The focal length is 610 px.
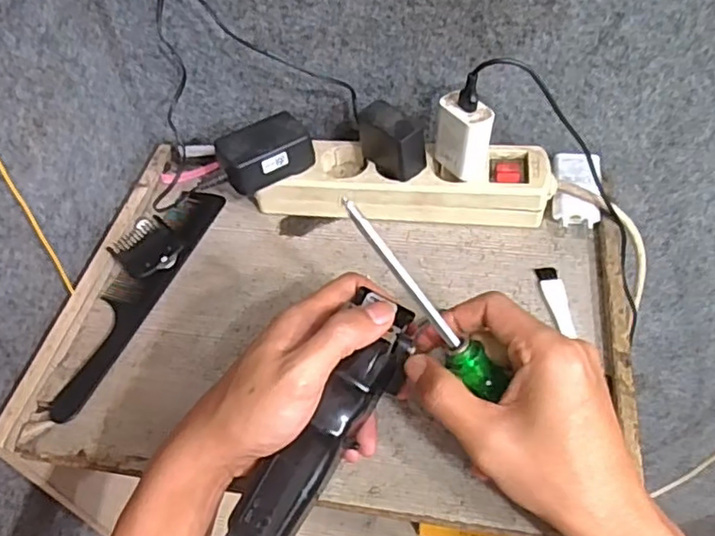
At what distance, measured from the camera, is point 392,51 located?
46.1 cm

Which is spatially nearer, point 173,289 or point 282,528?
point 282,528

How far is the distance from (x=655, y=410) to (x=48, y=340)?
709 millimetres

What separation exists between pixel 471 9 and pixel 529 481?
0.312 meters

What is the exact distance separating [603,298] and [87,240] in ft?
1.293

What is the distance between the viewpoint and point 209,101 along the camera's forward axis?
20.58 inches

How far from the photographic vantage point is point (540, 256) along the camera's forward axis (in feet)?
1.511

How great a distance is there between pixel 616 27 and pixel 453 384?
27.7cm

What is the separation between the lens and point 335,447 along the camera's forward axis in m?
0.342

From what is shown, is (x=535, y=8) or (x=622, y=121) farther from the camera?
(x=622, y=121)

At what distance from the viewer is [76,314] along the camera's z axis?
17.90 inches

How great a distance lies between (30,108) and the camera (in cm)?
41.3

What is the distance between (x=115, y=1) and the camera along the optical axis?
46.3 cm

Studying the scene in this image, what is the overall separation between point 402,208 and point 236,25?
187 millimetres

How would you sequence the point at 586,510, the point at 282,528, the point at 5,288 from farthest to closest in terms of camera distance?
the point at 5,288 → the point at 282,528 → the point at 586,510

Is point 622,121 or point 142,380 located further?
point 622,121

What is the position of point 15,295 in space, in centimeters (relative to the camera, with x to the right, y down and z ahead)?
(-23.2, 1.8, 41.6)

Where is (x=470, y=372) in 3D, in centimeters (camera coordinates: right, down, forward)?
(6.0, 5.6, 32.5)

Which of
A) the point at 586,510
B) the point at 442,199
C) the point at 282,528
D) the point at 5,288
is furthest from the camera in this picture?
the point at 442,199

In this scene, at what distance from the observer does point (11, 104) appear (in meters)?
0.396

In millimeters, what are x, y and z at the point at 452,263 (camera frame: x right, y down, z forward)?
(72, -4, 465)

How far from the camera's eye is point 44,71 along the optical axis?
42.3 cm

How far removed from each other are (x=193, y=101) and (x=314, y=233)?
0.159 meters
